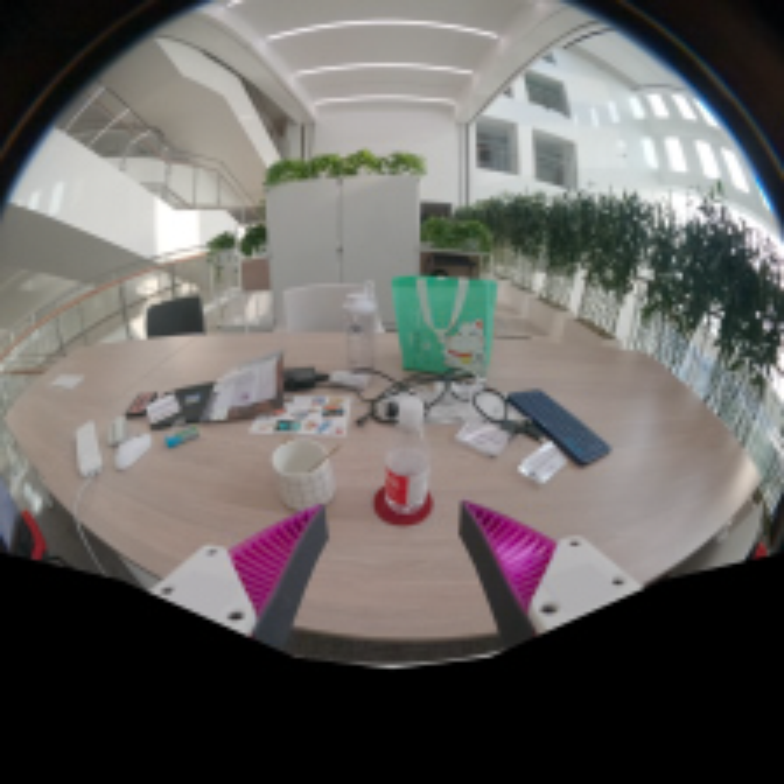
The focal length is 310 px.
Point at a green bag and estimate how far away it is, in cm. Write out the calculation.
Position in the image: (442, 323)
Opposite edges: (397, 325), (491, 325)
Size in pixels = 491 - 397 = 94 px
True size ≈ 24.0 cm
Depth = focal length * true size / size in pixels = 310 * 24.0 / 94 = 79.1 cm
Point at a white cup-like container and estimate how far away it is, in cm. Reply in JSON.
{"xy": [299, 484], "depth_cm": 38.7}
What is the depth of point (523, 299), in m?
3.745
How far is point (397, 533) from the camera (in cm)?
38.6
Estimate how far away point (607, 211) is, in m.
1.893
